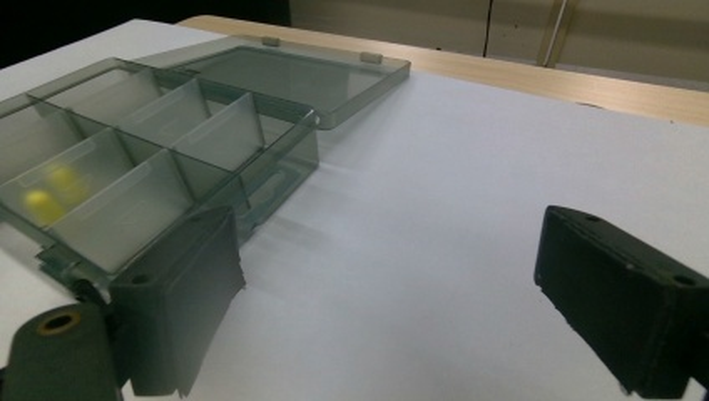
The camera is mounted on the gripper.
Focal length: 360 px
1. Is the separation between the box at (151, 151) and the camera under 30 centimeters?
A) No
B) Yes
B
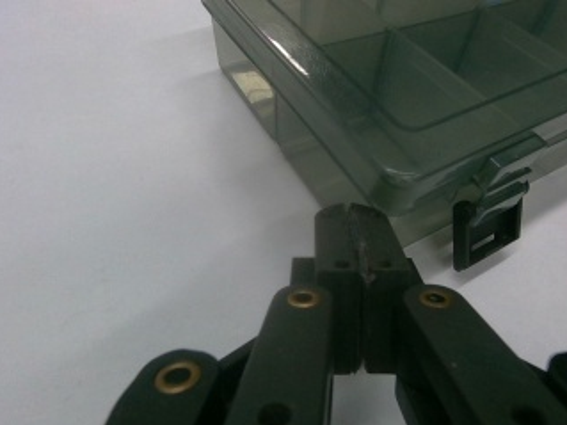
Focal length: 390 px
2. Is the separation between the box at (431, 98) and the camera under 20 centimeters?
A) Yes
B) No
A
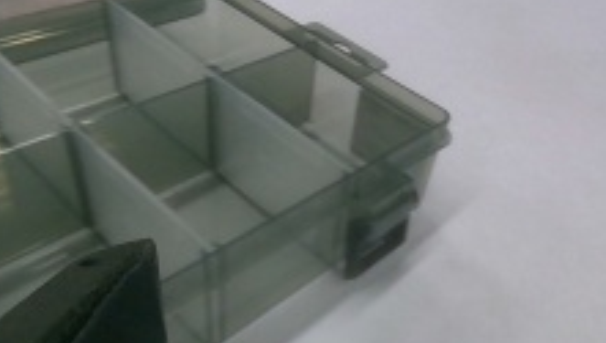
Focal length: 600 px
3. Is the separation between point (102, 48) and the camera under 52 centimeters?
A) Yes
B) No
A
